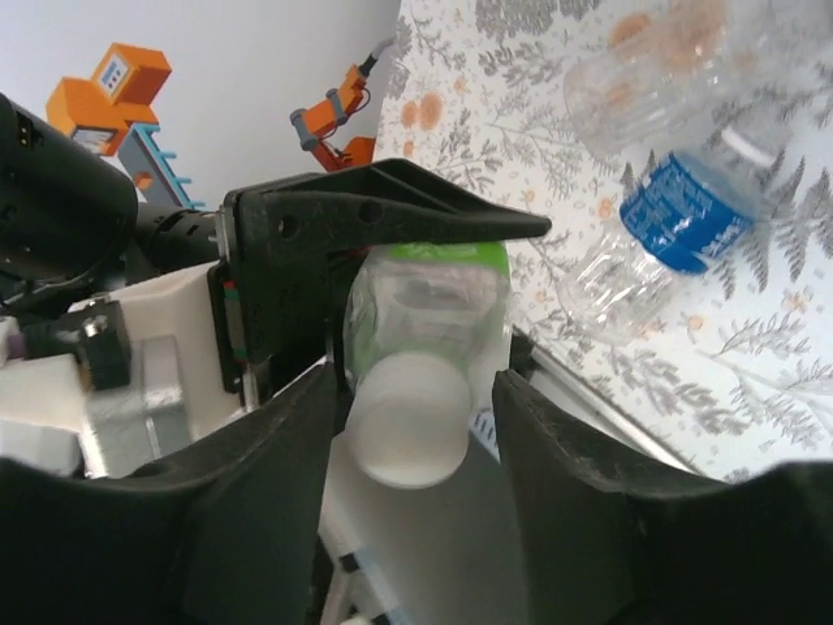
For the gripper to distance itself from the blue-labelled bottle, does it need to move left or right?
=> Left
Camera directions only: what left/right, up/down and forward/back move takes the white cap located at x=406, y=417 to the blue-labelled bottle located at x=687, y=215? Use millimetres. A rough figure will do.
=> 151 millimeters right, 79 millimeters up and 152 millimeters forward
